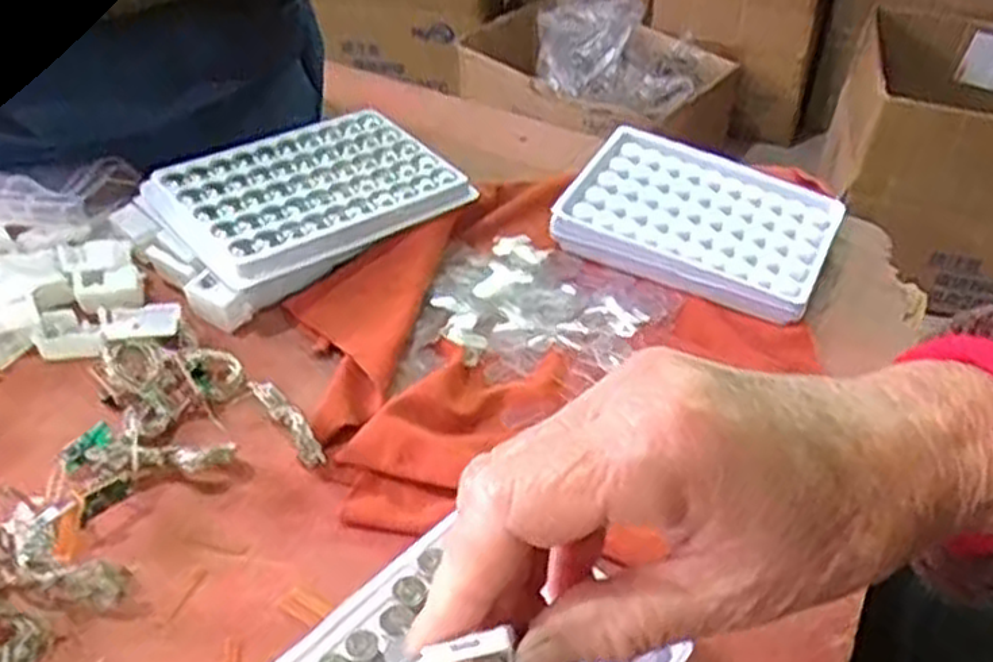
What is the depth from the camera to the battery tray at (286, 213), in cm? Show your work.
Opposite edges: (139, 200), (476, 191)
Physical size parallel to the image plane ≈ 16.3 cm
Size in the image = sqrt((476 - 139)^2 + (200 - 191)^2) = 337 px
Focal length ≈ 920 px
Depth = focal length * physical size / size in the image = 920 * 16.3 / 337 = 44.5 cm
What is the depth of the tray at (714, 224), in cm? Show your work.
Opposite edges: (567, 187), (820, 273)
Physical size parallel to the image plane ≈ 13.8 cm
Size in the image = sqrt((820 - 567)^2 + (273 - 187)^2) = 267 px
Depth = focal length * physical size / size in the image = 920 * 13.8 / 267 = 47.6 cm
